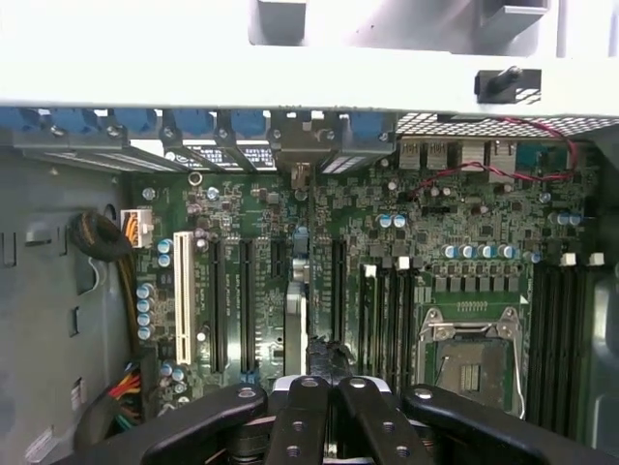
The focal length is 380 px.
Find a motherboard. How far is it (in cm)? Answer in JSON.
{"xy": [402, 273], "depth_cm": 25.9}
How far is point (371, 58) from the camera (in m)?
0.10
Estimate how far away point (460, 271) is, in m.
0.27
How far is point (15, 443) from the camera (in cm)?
15.4
